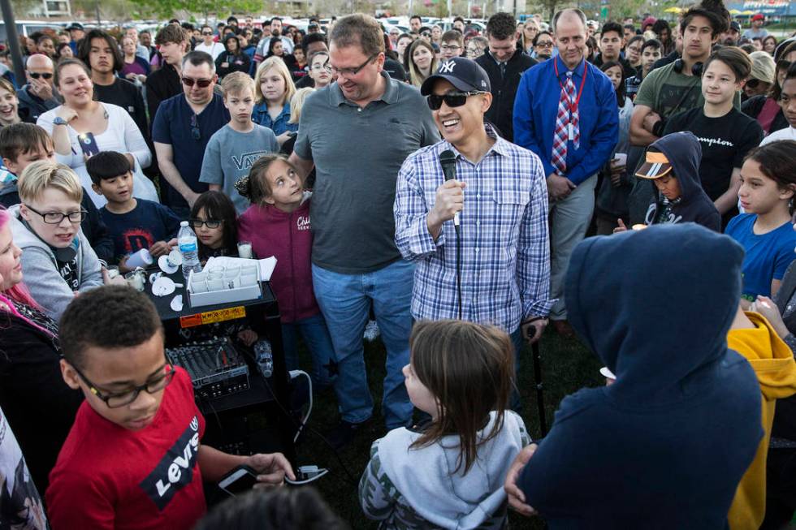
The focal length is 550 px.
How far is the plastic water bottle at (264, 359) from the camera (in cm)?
283.4
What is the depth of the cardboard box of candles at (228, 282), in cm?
259.4
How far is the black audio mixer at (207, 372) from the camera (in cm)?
263.1
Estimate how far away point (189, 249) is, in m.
2.943
